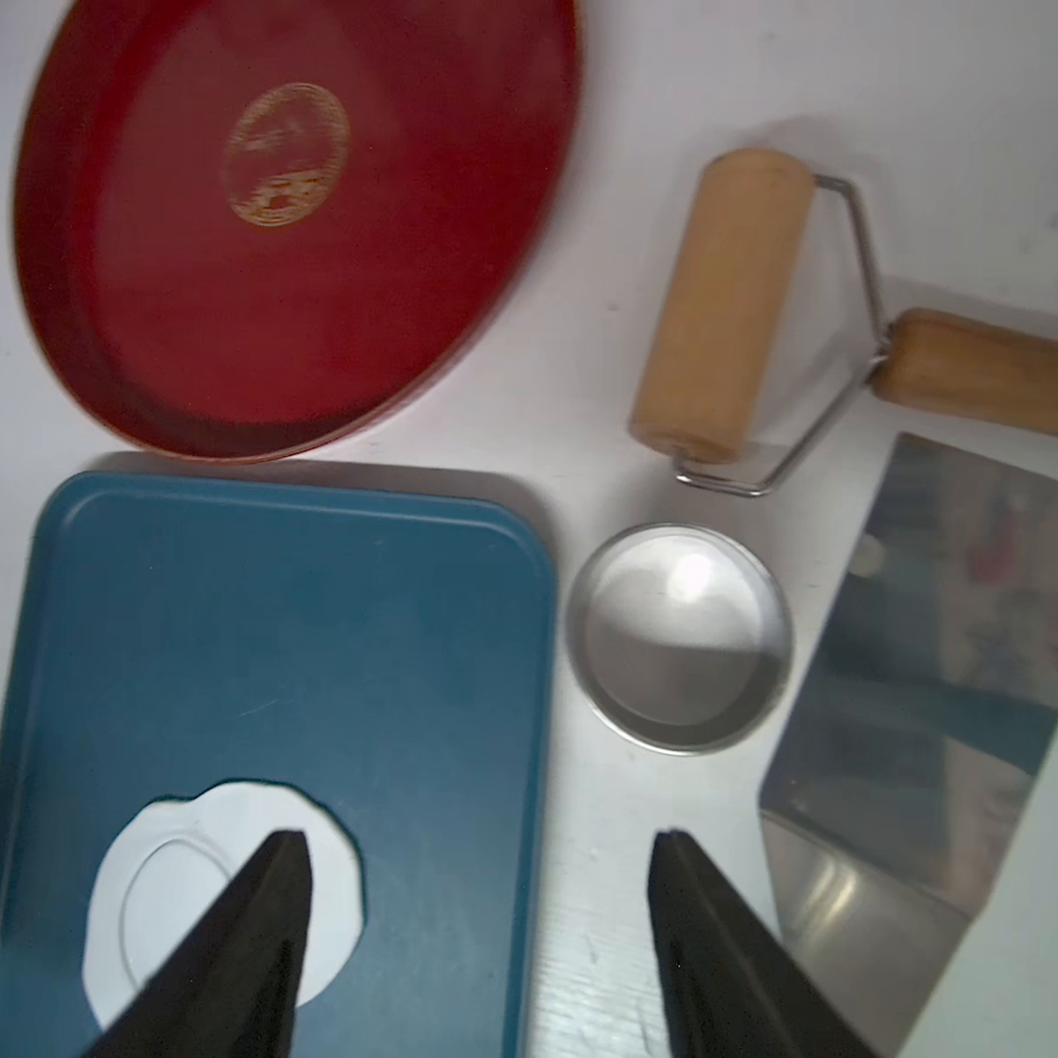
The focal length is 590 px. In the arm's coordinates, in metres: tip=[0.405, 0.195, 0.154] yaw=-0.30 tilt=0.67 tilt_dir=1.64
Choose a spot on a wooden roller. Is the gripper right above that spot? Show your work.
Wooden roller: pixel (718, 301)
Going straight down, the gripper lands at: (582, 720)
Error right in the picture ~ 0.052 m
Error up in the picture ~ 0.133 m
Picture right, in the arm's axes = (cos(yaw), sin(yaw)) = (cos(-0.30), sin(-0.30)) = (0.955, -0.296)
Picture up, in the arm's axes = (-sin(yaw), cos(yaw)) = (0.296, 0.955)
Move = error right * picture right + error up * picture up = 0.052 * (0.955, -0.296) + 0.133 * (0.296, 0.955) = (0.089, 0.112) m
Target = tip + move = (0.405, 0.195) + (0.089, 0.112) = (0.494, 0.307) m
Distance to move = sqrt(0.089**2 + 0.112**2) = 0.143 m
Lined up (within 0.02 m)? 0.143 >= 0.02, so no
